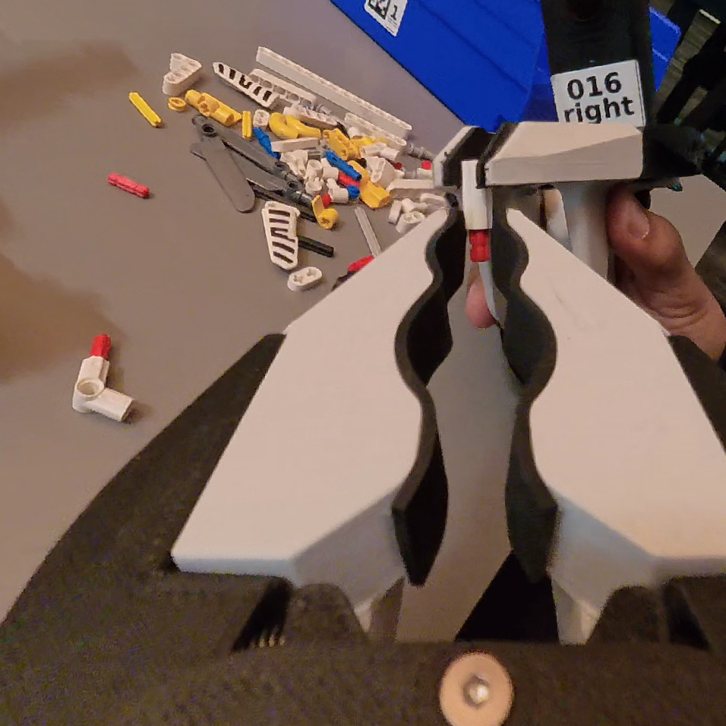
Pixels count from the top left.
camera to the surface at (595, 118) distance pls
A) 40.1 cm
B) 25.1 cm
B)
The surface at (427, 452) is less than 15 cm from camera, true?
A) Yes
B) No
A)
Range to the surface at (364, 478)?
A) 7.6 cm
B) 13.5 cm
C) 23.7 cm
A)
